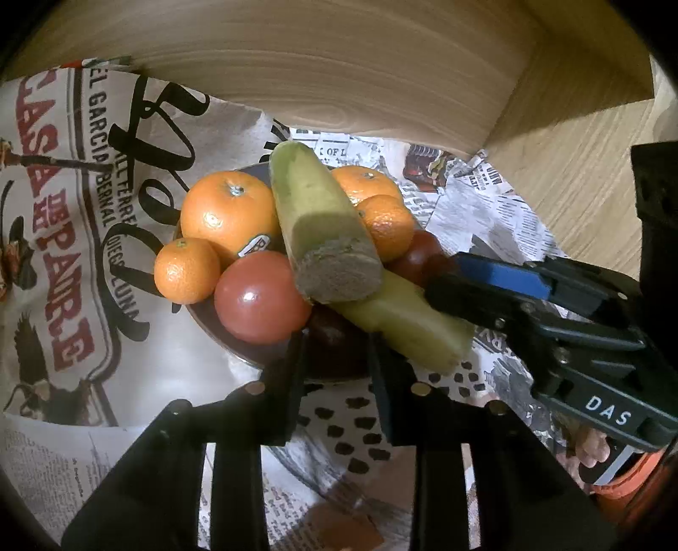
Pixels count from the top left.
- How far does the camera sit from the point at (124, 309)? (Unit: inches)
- Roughly 4.7 in
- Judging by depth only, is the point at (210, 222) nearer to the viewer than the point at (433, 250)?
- Yes
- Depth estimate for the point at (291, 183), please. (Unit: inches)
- Roughly 4.7 in
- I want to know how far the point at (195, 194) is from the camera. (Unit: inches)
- Roughly 4.9 in
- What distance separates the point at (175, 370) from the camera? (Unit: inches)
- Roughly 4.4 in
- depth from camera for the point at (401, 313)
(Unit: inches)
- Roughly 4.6 in
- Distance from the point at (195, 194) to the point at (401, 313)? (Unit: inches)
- Roughly 4.9 in
